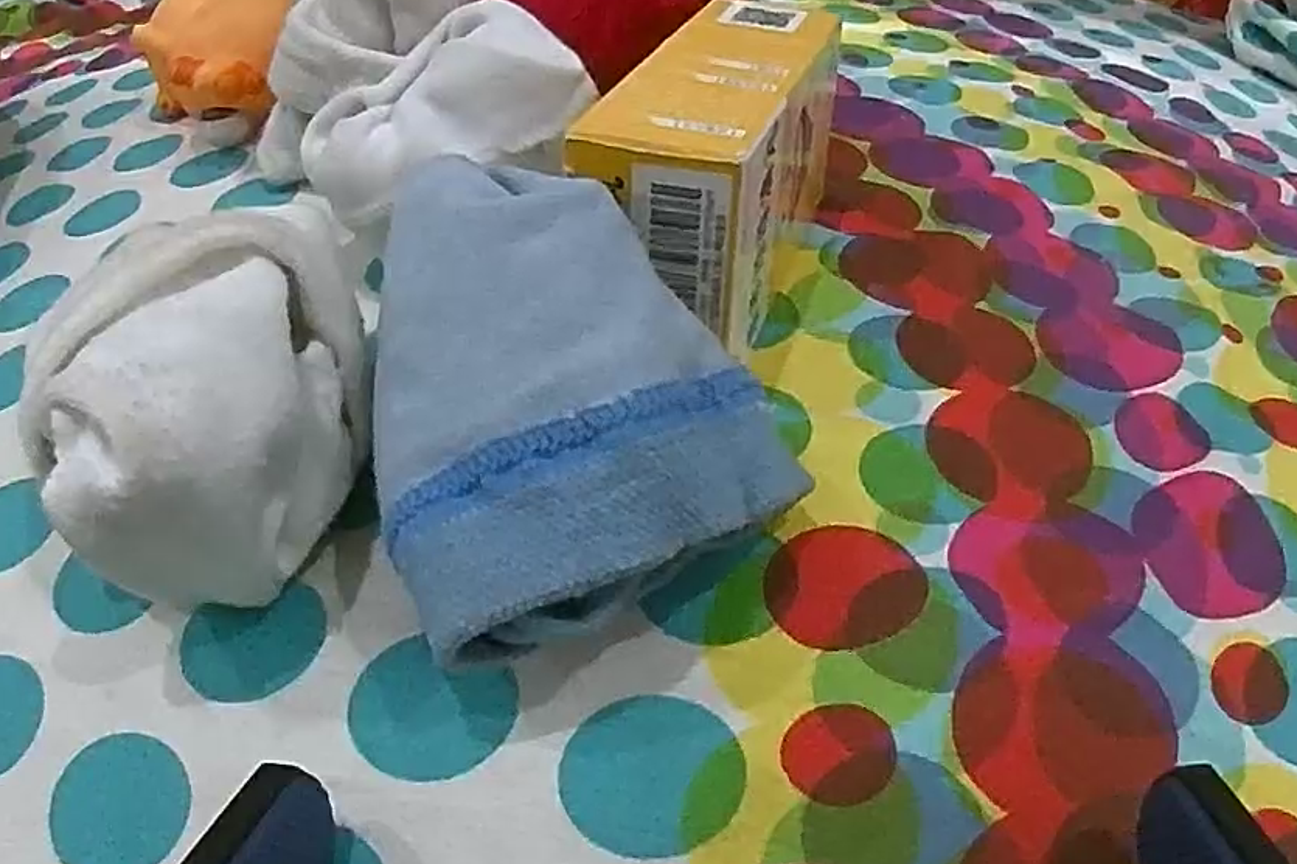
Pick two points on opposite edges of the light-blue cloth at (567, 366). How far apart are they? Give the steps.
Actual size ~ 4.8 cm
Endpoints: (377, 464), (684, 307)
Size in pixels = sqrt((684 - 377)**2 + (464 - 307)**2) = 345 px
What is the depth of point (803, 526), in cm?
15.9
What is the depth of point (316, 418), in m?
0.133
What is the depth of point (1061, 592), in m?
0.151
